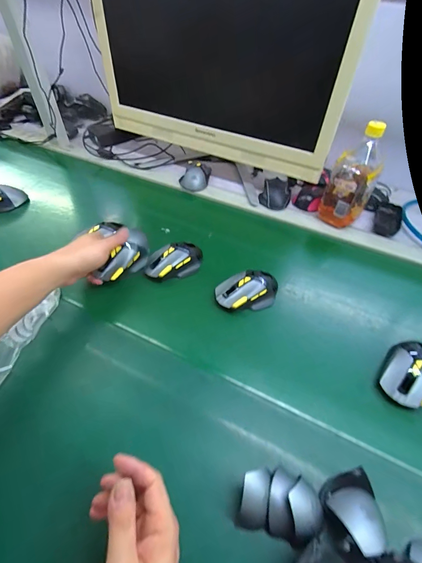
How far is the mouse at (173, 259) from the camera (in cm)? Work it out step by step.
Edges: (144, 267), (202, 256)
Physical size ≈ 11.2 cm
Size in pixels = sqrt((202 - 144)^2 + (267 - 256)^2) = 59 px
Focal length ≈ 290 px
Depth = focal length * physical size / size in pixels = 290 * 11.2 / 59 = 55.1 cm
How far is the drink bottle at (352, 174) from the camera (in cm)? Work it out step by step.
Edges: (378, 120), (332, 226)
Physical size ≈ 24.2 cm
Size in pixels = sqrt((378 - 332)^2 + (226 - 120)^2) = 116 px
Depth = focal length * physical size / size in pixels = 290 * 24.2 / 116 = 60.5 cm
